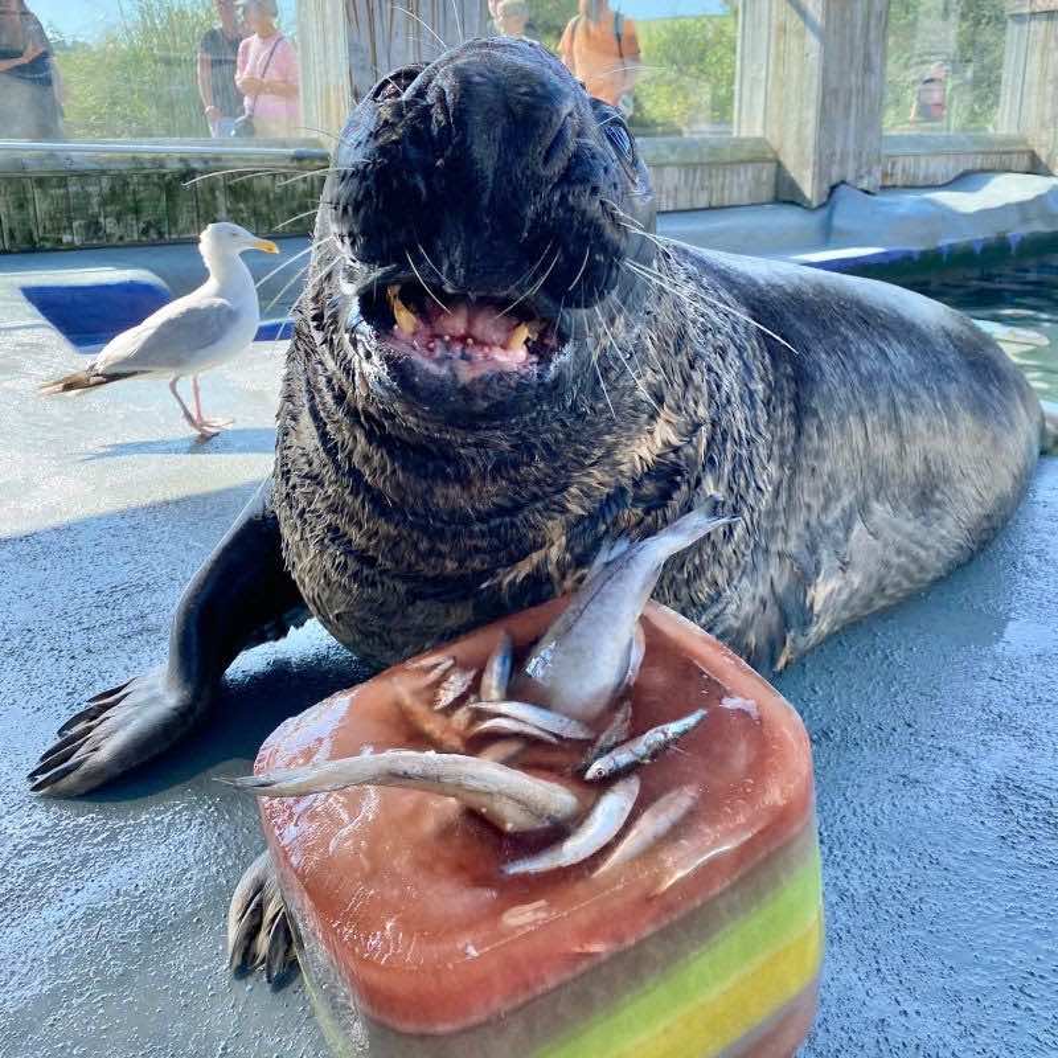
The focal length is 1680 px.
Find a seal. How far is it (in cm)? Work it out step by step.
Position in the image: (570, 411)
Opposite edges: (277, 451), (999, 356)
Size in pixels = √((999 − 277)² + (451 − 356)²) = 728 px
Actual size ≈ 100.0 cm
Distance = focal length × actual size / size in pixels = 1680 × 100.0 / 728 = 230.8 cm
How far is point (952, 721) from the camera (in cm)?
246.3
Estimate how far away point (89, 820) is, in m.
2.221
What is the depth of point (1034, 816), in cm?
221.0
